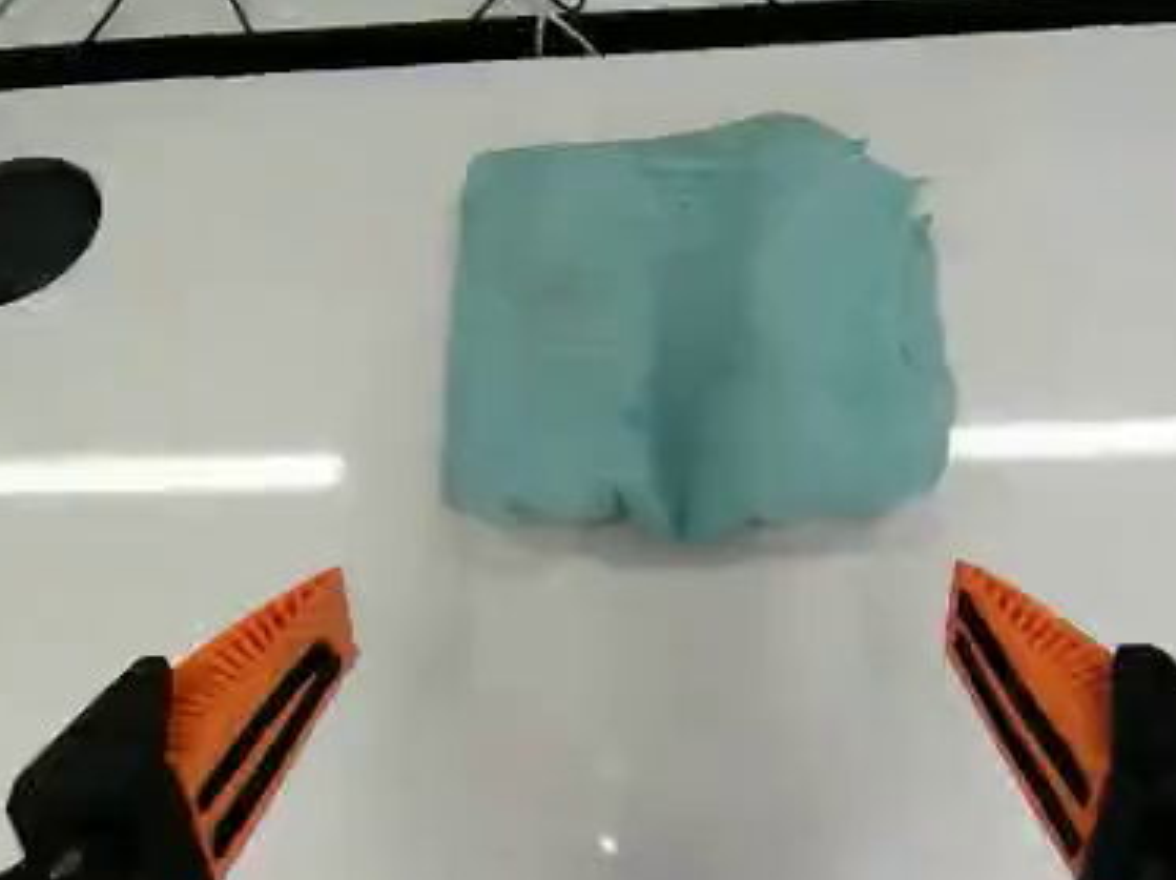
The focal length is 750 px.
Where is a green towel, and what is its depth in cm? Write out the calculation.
Pixel: (698, 351)
Endpoints: (448, 366), (935, 300)
Size in pixels = sqrt((935 - 448)^2 + (366 - 300)^2) = 491 px
Real size ≈ 21.0 cm
Depth = focal length * real size / size in pixels = 750 * 21.0 / 491 = 32.1 cm
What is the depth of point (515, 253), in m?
0.33
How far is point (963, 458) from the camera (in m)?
0.31
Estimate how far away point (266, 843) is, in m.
0.25
